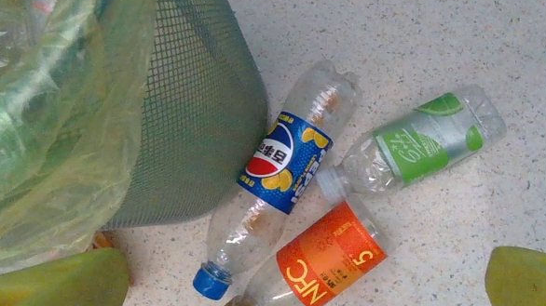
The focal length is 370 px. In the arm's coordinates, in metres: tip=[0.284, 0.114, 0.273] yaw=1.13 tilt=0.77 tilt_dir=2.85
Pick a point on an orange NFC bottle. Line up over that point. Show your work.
Orange NFC bottle: at (326, 268)
Spot straight below the gripper: (340, 251)
Error right in the image ≈ -0.012 m
Error up in the image ≈ -0.012 m
Image right, in the arm's axes = (cos(yaw), sin(yaw)) = (cos(1.13), sin(1.13)) = (0.427, 0.904)
Image up, in the arm's axes = (-sin(yaw), cos(yaw)) = (-0.904, 0.427)
Move = error right × image right + error up × image up = -0.012 × (0.427, 0.904) + (-0.012) × (-0.904, 0.427) = (0.006, -0.016) m
Goal = tip + move = (0.284, 0.114) + (0.006, -0.016) = (0.290, 0.098) m
Length of the move = √(0.006² + (-0.016)²) = 0.017 m
Lined up to begin with (within 0.02 m)? 0.017 < 0.02, so yes
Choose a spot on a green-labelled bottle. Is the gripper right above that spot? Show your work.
Green-labelled bottle: at (429, 138)
Spot straight below the gripper: (340, 251)
Error right in the image ≈ 0.075 m
Error up in the image ≈ 0.089 m
Image right, in the arm's axes = (cos(yaw), sin(yaw)) = (cos(1.13), sin(1.13)) = (0.427, 0.904)
Image up, in the arm's axes = (-sin(yaw), cos(yaw)) = (-0.904, 0.427)
Move = error right × image right + error up × image up = 0.075 × (0.427, 0.904) + 0.089 × (-0.904, 0.427) = (-0.048, 0.106) m
Goal = tip + move = (0.284, 0.114) + (-0.048, 0.106) = (0.236, 0.220) m
Length of the move = √((-0.048)² + 0.106²) = 0.116 m
Lined up (within 0.02 m)? 0.116 ≥ 0.02, so no
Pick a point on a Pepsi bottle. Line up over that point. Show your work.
Pepsi bottle: at (284, 160)
Spot straight below the gripper: (340, 251)
Error right in the image ≈ -0.045 m
Error up in the image ≈ 0.074 m
Image right, in the arm's axes = (cos(yaw), sin(yaw)) = (cos(1.13), sin(1.13)) = (0.427, 0.904)
Image up, in the arm's axes = (-sin(yaw), cos(yaw)) = (-0.904, 0.427)
Move = error right × image right + error up × image up = -0.045 × (0.427, 0.904) + 0.074 × (-0.904, 0.427) = (-0.086, -0.009) m
Goal = tip + move = (0.284, 0.114) + (-0.086, -0.009) = (0.198, 0.105) m
Length of the move = √((-0.086)² + (-0.009)²) = 0.086 m
Lined up to begin with (within 0.02 m)? 0.086 ≥ 0.02, so no
